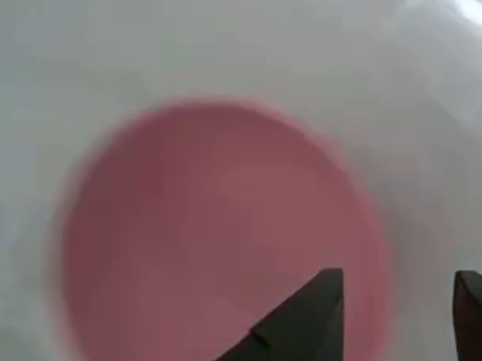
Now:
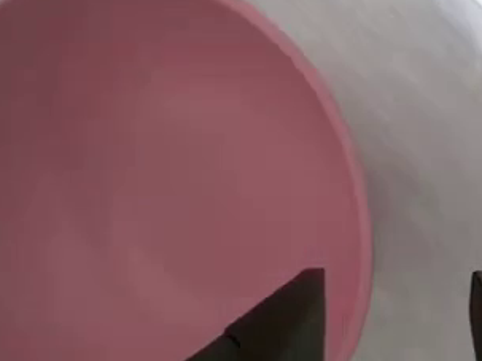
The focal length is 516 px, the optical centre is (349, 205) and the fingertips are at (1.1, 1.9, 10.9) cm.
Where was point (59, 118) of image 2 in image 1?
[165, 202]
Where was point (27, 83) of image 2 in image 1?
[147, 181]
